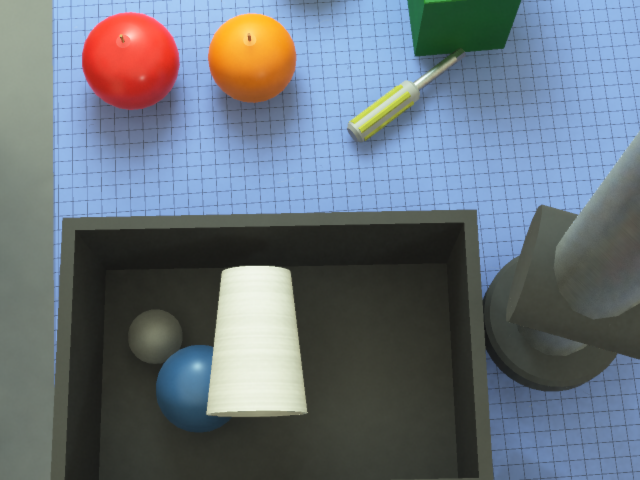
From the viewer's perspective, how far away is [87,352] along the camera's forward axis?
2.713 feet

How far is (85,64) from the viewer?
35.40 inches

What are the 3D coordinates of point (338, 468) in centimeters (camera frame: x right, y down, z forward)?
(1.4, 17.9, 86.2)

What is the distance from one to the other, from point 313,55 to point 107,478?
396 mm

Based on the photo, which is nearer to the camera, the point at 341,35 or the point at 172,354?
the point at 172,354

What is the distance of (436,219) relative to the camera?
795 mm

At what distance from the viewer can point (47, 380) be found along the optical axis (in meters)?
1.691

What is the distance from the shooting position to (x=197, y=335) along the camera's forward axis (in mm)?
891

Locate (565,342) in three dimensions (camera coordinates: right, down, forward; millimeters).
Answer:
(179, 75, 802)

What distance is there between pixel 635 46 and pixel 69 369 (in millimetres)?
556

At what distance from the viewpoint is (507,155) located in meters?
0.935

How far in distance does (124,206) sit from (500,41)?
0.351m

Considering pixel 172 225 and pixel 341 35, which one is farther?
pixel 341 35

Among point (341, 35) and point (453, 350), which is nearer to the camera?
point (453, 350)

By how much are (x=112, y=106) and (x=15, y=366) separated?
0.861 metres

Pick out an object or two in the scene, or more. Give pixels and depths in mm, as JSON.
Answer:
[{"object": "cup", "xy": [256, 346], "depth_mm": 772}]

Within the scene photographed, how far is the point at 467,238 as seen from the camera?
79.1 centimetres

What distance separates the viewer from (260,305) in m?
0.782
